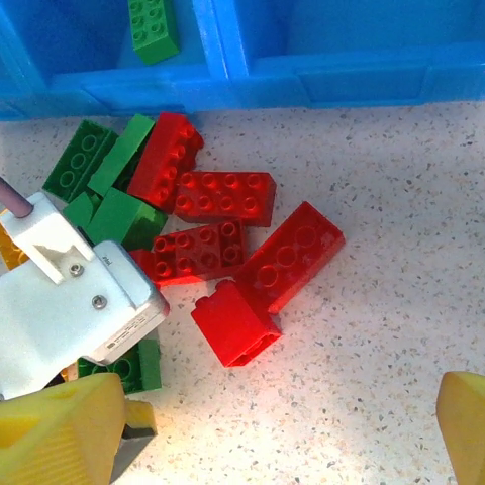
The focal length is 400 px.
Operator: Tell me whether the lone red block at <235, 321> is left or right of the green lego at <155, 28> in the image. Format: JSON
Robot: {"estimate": "right"}
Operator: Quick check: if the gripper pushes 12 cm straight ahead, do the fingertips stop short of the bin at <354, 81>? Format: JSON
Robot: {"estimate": true}
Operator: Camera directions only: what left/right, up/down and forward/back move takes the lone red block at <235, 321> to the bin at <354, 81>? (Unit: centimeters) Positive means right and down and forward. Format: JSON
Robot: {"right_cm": 6.7, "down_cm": -13.6, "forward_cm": 0.4}
